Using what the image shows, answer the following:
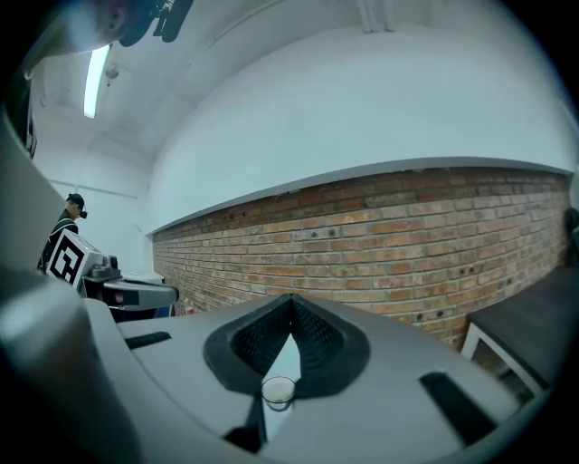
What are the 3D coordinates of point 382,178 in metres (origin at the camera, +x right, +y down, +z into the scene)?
(0.400, -0.224, 0.512)

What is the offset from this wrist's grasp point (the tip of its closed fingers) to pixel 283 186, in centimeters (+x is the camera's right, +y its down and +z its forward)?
(-2.5, -24.4, 48.4)

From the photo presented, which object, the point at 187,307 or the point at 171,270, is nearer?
the point at 187,307

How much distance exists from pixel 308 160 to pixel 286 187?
15.1 cm

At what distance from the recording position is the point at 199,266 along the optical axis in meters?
1.041

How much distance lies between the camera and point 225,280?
0.877 m

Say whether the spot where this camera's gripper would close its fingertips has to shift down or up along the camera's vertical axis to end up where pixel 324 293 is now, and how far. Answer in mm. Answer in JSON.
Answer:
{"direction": "down", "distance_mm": 243}

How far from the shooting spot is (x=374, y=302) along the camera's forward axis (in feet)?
1.606

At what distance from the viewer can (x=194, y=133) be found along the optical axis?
1.068 meters

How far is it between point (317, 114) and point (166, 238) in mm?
2197

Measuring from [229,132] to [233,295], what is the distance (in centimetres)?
111.9

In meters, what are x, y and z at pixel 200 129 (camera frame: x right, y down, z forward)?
(-0.894, -0.989, 1.022)

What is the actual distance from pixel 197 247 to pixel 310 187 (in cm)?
107.6

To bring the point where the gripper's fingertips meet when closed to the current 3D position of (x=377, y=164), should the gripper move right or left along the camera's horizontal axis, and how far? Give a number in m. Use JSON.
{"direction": "right", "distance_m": 0.321}

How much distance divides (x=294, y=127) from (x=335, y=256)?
2.068 ft

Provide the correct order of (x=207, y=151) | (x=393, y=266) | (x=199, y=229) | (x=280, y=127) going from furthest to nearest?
1. (x=199, y=229)
2. (x=207, y=151)
3. (x=280, y=127)
4. (x=393, y=266)

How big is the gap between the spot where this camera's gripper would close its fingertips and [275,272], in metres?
0.631

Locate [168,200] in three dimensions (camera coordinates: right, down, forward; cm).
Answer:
(-133.6, -31.1, 118.4)

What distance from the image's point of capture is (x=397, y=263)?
0.467 metres

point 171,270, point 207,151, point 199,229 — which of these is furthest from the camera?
point 171,270

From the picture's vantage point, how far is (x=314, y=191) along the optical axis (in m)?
0.645

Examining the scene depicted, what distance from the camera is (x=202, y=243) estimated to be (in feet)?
3.394

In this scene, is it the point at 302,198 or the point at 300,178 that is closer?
the point at 300,178

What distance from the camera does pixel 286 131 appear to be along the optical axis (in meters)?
0.579

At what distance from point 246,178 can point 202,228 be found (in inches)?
27.56

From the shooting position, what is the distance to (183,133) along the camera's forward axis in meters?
1.263

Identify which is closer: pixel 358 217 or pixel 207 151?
pixel 358 217
